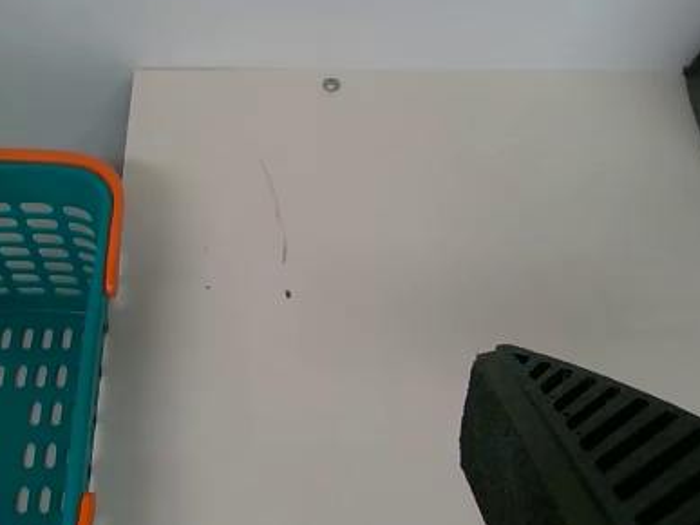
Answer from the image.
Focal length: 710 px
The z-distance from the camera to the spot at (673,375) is five hundred two millimetres.
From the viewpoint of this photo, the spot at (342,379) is four hundred seventy millimetres away.
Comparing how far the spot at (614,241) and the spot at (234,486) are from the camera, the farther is the spot at (614,241).
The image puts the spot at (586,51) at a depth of six hundred thirty-seven millimetres.
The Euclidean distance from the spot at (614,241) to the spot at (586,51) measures one hundred eighty-two millimetres.
